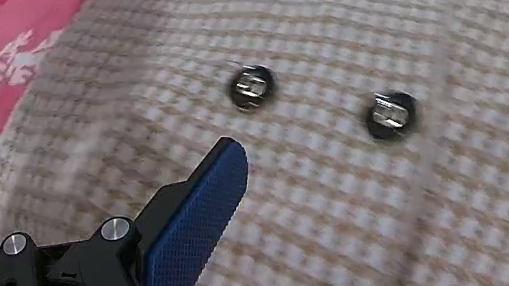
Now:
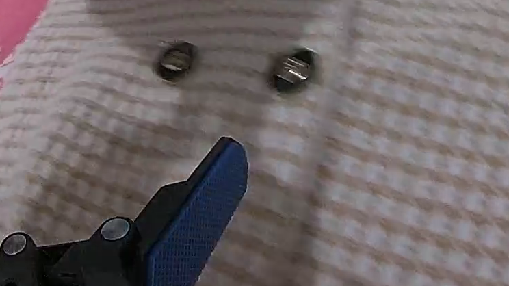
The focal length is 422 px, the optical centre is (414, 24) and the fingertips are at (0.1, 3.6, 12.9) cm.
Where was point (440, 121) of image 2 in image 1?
out of view
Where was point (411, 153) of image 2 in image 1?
[508, 211]
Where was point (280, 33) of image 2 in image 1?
[370, 70]
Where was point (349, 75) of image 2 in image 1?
[448, 126]
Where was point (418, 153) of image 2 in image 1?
out of view
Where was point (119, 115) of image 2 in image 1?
[185, 141]
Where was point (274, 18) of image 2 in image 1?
[362, 52]
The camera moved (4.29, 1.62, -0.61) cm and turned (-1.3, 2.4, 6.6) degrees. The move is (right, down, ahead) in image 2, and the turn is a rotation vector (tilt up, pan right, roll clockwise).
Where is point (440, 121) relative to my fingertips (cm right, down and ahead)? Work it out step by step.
Same point in image 1: out of view, so can't triangulate
Estimated depth ≈ 18.3 cm
Right of the camera = (x - centre x) * depth / focal length = (440 - 414) * 18.3 / 422 = 1.1 cm
Down from the camera = (y - centre y) * depth / focal length = (121 - 24) * 18.3 / 422 = 4.2 cm
Offset = (right, down, depth) - fingertips = (1.1, 4.2, 18.3) - (0.1, 3.6, 12.9) = (1.0, 0.6, 5.4) cm
If I closed now, would that point be between the fingertips? no
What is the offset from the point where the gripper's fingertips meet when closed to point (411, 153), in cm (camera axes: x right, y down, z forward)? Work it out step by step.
Same point in image 1: (508, 211)
Lens distortion: too large to triangulate
Estimated depth ≈ 17.2 cm
Right of the camera ≈ -0.1 cm
Down from the camera ≈ 5.5 cm
Offset = (right, down, depth) - fingertips = (-0.1, 5.5, 17.2) - (0.1, 3.6, 12.9) = (-0.2, 1.9, 4.3) cm
If I closed now, would that point be between the fingertips? no
